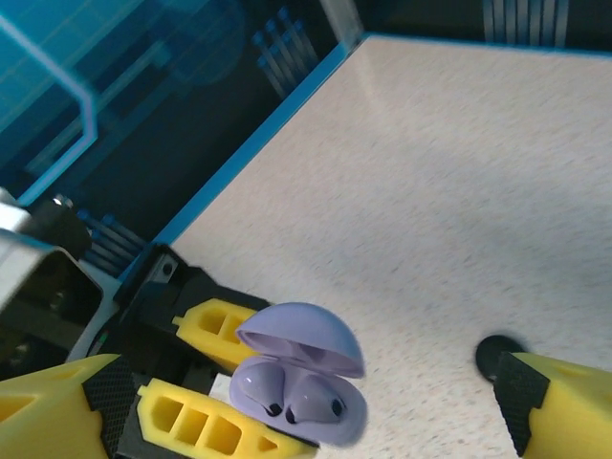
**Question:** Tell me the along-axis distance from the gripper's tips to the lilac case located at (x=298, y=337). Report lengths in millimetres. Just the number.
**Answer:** 22

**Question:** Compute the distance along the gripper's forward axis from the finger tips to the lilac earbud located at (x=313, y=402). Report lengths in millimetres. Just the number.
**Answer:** 12

